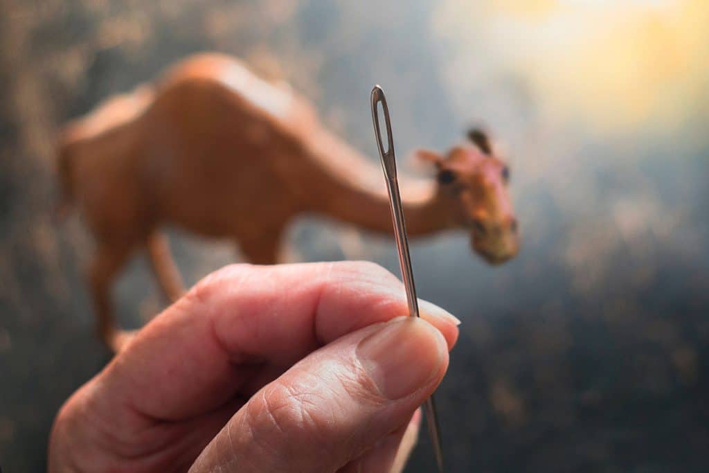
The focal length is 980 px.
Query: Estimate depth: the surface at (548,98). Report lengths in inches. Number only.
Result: 11.1
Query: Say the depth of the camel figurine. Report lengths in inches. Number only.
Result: 11.4
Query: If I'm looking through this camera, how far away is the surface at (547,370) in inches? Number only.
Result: 10.1
